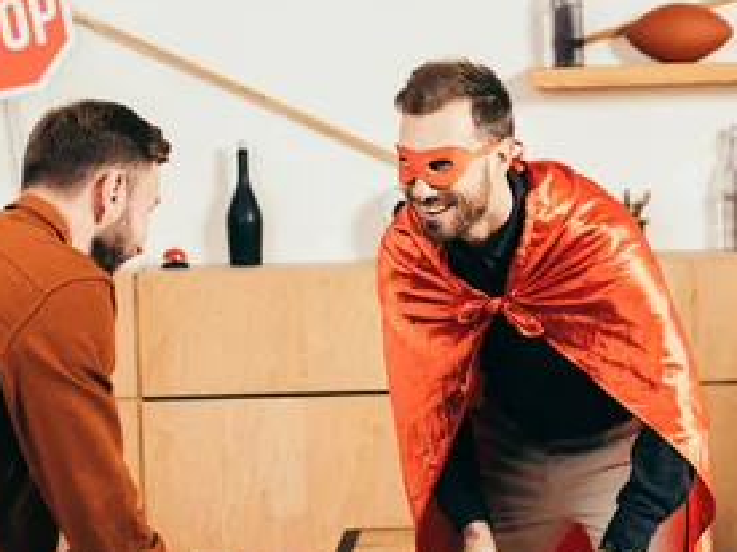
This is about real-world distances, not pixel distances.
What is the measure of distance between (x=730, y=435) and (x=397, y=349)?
5.12 feet

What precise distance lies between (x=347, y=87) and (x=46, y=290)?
2.74 m

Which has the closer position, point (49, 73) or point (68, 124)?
point (68, 124)

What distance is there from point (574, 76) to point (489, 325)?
1615 millimetres

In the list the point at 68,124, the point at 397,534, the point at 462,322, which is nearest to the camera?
the point at 68,124

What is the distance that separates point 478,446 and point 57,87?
2014mm

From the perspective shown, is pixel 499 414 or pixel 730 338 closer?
pixel 499 414

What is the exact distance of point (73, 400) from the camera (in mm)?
2371

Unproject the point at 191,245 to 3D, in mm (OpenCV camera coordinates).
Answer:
(-460, -82, 5114)

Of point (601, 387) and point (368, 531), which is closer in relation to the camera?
point (601, 387)

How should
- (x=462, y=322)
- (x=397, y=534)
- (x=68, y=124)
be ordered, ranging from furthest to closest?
(x=397, y=534) → (x=462, y=322) → (x=68, y=124)

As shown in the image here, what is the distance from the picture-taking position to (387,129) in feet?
16.6

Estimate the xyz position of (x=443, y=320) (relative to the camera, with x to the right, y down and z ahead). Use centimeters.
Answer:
(13, 8, 336)

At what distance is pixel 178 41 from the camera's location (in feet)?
16.7

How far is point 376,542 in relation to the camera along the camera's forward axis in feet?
15.0

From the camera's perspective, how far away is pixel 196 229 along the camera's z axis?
5.11 meters

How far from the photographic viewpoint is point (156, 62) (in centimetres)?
509

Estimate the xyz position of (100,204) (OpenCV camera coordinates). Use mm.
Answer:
(-347, -93, 2555)

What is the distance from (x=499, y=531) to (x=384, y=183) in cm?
168

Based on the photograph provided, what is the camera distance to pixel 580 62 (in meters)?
4.94

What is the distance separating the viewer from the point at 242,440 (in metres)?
4.80

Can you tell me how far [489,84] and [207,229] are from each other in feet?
6.84

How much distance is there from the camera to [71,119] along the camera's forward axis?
256cm
